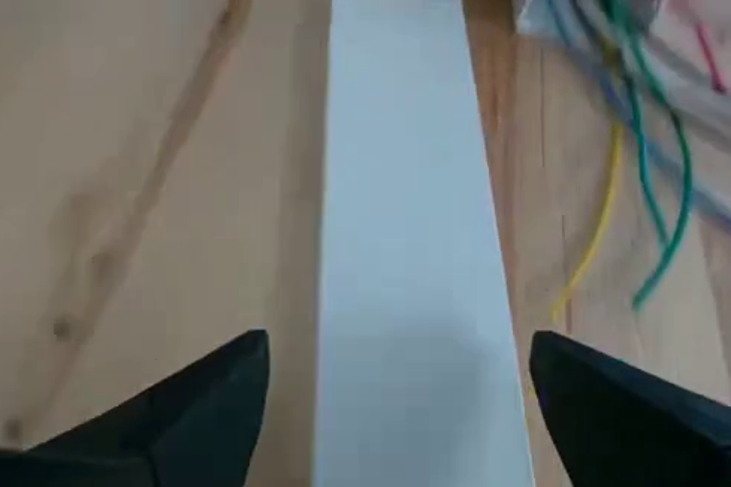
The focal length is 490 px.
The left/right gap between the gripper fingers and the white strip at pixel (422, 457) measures 0.2 inches right.
